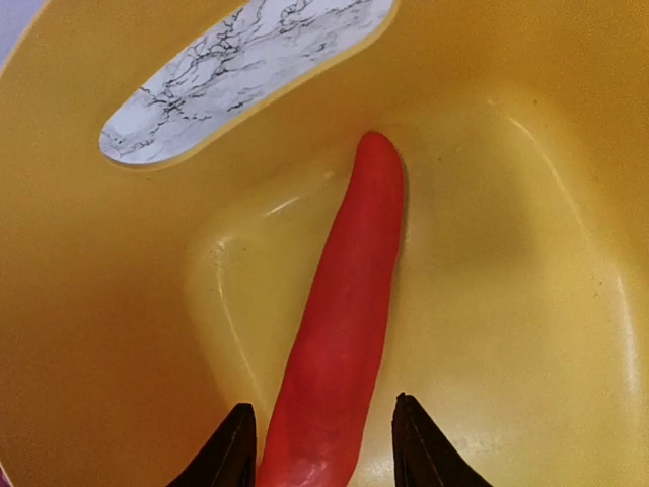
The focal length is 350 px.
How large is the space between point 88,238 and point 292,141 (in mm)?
76

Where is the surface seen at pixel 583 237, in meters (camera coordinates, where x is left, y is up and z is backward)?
(-0.105, 0.001, -0.110)

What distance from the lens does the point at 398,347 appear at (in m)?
0.137

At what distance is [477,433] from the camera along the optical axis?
12.8 centimetres

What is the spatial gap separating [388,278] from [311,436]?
2.46 inches

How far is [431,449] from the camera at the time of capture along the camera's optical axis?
0.214ft

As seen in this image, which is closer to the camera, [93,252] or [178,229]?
[93,252]

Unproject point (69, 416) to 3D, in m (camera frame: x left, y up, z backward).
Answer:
(0.082, -0.058, -0.086)

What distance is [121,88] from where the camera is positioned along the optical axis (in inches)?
2.42

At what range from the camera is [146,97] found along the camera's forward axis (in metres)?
0.176

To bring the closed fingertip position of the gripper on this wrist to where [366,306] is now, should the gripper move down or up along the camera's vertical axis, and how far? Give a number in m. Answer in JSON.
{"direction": "up", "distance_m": 0.030}

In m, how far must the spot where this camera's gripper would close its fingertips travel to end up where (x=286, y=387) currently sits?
0.029

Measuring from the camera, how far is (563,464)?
11.4 cm

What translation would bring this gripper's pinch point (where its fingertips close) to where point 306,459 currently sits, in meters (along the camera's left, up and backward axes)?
(0.004, -0.026, -0.014)

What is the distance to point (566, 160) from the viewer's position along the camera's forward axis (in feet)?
0.354

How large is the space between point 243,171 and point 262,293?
5.7 cm

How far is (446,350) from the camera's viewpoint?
0.131 m

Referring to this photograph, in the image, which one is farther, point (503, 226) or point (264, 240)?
point (264, 240)

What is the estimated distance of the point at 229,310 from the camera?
15.8 centimetres

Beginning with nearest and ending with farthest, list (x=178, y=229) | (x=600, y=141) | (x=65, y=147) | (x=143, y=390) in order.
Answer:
(x=65, y=147)
(x=600, y=141)
(x=143, y=390)
(x=178, y=229)

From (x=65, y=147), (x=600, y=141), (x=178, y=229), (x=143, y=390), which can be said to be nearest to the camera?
(x=65, y=147)

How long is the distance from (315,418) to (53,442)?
9.1 centimetres

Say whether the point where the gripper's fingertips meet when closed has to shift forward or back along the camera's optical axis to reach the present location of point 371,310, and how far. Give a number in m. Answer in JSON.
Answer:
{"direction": "forward", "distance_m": 0.022}

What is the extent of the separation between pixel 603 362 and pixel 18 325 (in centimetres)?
21.9

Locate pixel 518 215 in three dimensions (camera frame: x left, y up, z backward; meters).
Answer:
(-0.078, 0.010, -0.119)

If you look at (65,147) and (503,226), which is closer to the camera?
(65,147)

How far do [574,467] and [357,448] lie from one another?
11.3cm
